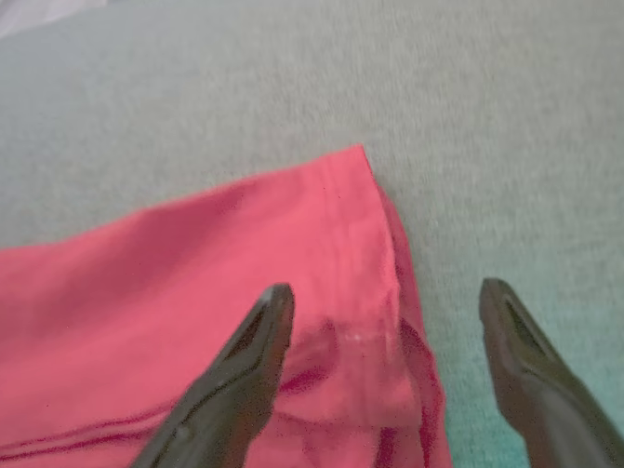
Question: Is the spot at pixel [473, 340] in excess of 7 centimeters from the lens? True or false?
Answer: True.

Question: How far is the spot at pixel [212, 195] from where the picture was taken? (in cm) Answer in a sentence.
Answer: The spot at pixel [212, 195] appears at a camera distance of 16.8 centimeters.

Question: Which is closer: the spot at pixel [21, 47], the spot at pixel [50, 88]? Answer in a sentence.
Answer: Between the spot at pixel [50, 88] and the spot at pixel [21, 47], the nearer to the camera turns out to be the spot at pixel [50, 88].

Question: how far away is the spot at pixel [410, 197] from the camera in this shot
(in cm) Answer in a sentence.
Answer: In camera coordinates, the spot at pixel [410, 197] has a depth of 16.5 centimeters.

Question: Am I right that the spot at pixel [282, 52] is closer to the camera than the spot at pixel [582, 68], or not? True or false?
Answer: False.

